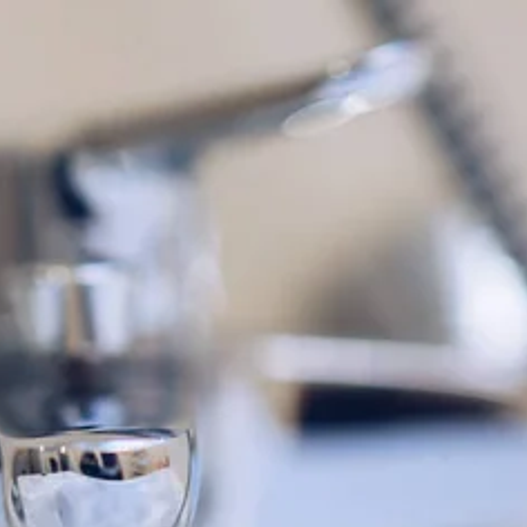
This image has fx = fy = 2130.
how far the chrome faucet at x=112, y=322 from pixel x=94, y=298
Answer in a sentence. The vector from the chrome faucet at x=112, y=322 to pixel x=94, y=298 has a length of 0.7 centimeters.
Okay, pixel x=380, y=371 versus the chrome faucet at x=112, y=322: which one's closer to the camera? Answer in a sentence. The nearer to the camera, of pixel x=380, y=371 and the chrome faucet at x=112, y=322, is the chrome faucet at x=112, y=322.
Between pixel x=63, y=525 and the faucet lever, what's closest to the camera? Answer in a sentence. The nearer to the camera, of pixel x=63, y=525 and the faucet lever, is pixel x=63, y=525.
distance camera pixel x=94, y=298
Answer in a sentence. The camera is separated from pixel x=94, y=298 by 47.2 centimeters.
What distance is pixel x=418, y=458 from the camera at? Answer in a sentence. From where the picture was taken, pixel x=418, y=458 is about 61.7 centimeters away.
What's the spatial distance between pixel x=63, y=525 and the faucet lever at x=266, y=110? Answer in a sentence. Measured in 3D, the distance from pixel x=63, y=525 to the faucet lever at x=266, y=110 is 14.0 centimeters.
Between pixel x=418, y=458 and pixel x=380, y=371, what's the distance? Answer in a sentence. The distance of pixel x=418, y=458 from pixel x=380, y=371 is about 3.1 centimeters.
